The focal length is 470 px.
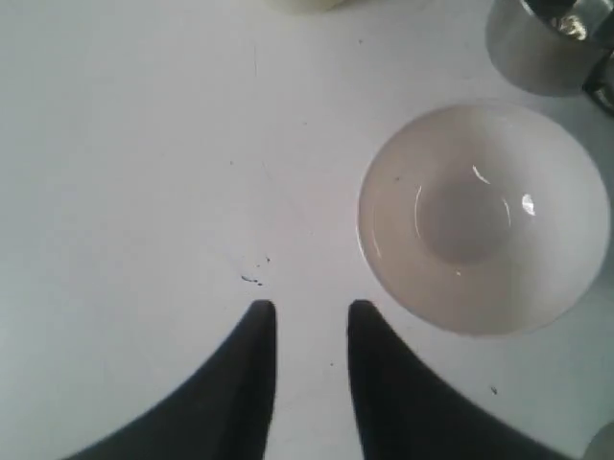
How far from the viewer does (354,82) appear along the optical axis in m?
0.30

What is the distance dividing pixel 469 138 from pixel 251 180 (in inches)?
5.37

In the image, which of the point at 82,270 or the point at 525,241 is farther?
the point at 82,270

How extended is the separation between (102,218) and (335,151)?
163 mm

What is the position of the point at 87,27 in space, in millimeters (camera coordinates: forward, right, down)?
(347, -158, -132)

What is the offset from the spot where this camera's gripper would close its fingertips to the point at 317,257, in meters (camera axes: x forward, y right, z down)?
(0.172, 0.006, -0.002)

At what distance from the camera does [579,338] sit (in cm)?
26.0

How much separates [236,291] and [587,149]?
0.735ft

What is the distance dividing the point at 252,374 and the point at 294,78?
255 millimetres

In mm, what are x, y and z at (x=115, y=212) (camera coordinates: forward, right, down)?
(320, -128, 2)

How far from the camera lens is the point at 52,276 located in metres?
0.32

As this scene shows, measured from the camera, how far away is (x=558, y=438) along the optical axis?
255 mm

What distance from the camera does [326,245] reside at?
0.29 m

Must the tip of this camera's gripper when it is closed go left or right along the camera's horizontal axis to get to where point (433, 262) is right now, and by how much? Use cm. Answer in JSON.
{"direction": "right", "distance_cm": 7.4}

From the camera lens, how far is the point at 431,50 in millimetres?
299

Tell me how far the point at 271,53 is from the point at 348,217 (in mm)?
123

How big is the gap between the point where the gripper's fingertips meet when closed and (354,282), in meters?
0.17

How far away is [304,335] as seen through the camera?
0.313 ft

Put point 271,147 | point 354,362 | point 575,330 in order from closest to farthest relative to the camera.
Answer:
point 354,362 → point 575,330 → point 271,147

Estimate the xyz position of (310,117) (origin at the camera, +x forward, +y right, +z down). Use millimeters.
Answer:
(306, 3, -59)

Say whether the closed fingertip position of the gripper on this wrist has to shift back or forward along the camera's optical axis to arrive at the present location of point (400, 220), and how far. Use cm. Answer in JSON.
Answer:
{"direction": "forward", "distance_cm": 16.6}

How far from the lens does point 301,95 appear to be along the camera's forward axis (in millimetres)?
309

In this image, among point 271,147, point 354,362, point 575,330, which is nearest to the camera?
point 354,362

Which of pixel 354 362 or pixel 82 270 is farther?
pixel 82 270

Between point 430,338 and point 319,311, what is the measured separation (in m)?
0.19

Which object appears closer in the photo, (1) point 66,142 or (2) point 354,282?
(2) point 354,282

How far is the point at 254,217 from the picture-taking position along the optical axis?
0.991 ft
